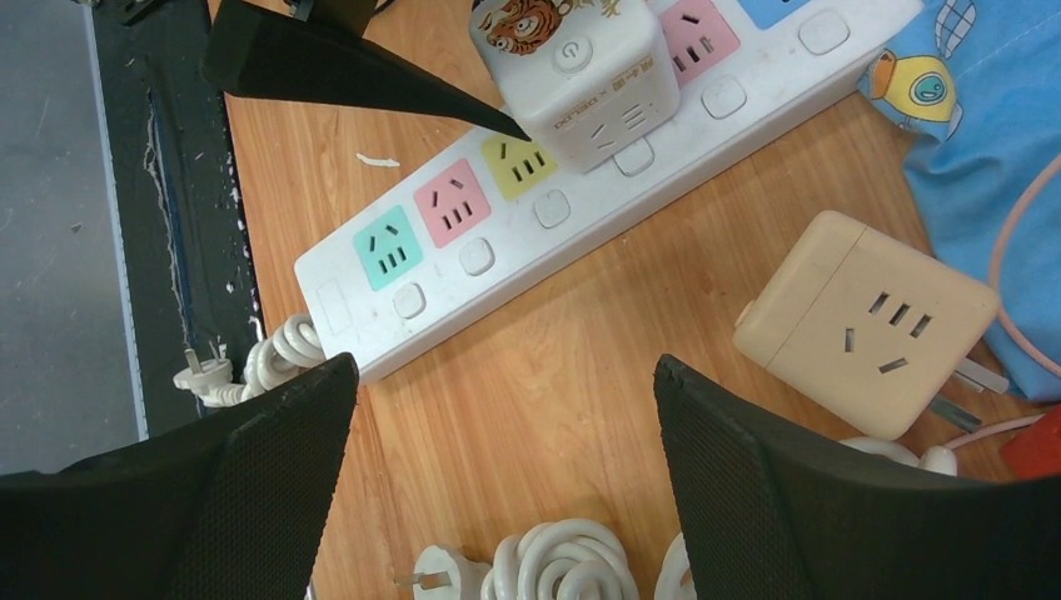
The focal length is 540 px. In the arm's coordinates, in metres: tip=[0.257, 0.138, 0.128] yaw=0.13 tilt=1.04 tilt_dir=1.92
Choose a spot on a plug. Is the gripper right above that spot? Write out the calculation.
Plug: pixel (863, 324)
Spot straight below the gripper: (599, 368)
Error right in the picture ≈ 0.098 m
Error up in the picture ≈ 0.012 m
Picture right, in the arm's axes = (cos(yaw), sin(yaw)) = (cos(0.13), sin(0.13)) = (0.992, 0.130)
Picture up, in the arm's axes = (-sin(yaw), cos(yaw)) = (-0.130, 0.992)
Move = error right * picture right + error up * picture up = 0.098 * (0.992, 0.130) + 0.012 * (-0.130, 0.992) = (0.096, 0.025) m
Target = tip + move = (0.257, 0.138) + (0.096, 0.025) = (0.353, 0.163) m
Length of the move = sqrt(0.096^2 + 0.025^2) = 0.099 m
Lined up (within 0.02 m)? 0.099 >= 0.02, so no
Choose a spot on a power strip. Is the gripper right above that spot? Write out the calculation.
Power strip: pixel (492, 218)
Spot straight below the gripper: (599, 368)
Error right in the picture ≈ -0.042 m
Error up in the picture ≈ 0.069 m
Picture right, in the arm's axes = (cos(yaw), sin(yaw)) = (cos(0.13), sin(0.13)) = (0.992, 0.130)
Picture up, in the arm's axes = (-sin(yaw), cos(yaw)) = (-0.130, 0.992)
Move = error right * picture right + error up * picture up = -0.042 * (0.992, 0.130) + 0.069 * (-0.130, 0.992) = (-0.051, 0.063) m
Target = tip + move = (0.257, 0.138) + (-0.051, 0.063) = (0.206, 0.201) m
Length of the move = sqrt((-0.051)^2 + 0.063^2) = 0.081 m
Lined up (within 0.02 m)? 0.081 >= 0.02, so no
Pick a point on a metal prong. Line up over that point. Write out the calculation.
Metal prong: pixel (970, 371)
Spot straight below the gripper: (599, 368)
Error right in the picture ≈ 0.131 m
Error up in the picture ≈ -0.002 m
Picture right, in the arm's axes = (cos(yaw), sin(yaw)) = (cos(0.13), sin(0.13)) = (0.992, 0.130)
Picture up, in the arm's axes = (-sin(yaw), cos(yaw)) = (-0.130, 0.992)
Move = error right * picture right + error up * picture up = 0.131 * (0.992, 0.130) + (-0.002) * (-0.130, 0.992) = (0.130, 0.015) m
Target = tip + move = (0.257, 0.138) + (0.130, 0.015) = (0.387, 0.153) m
Length of the move = sqrt(0.130^2 + 0.015^2) = 0.131 m
Lined up before the move (within 0.02 m)? 0.131 >= 0.02, so no
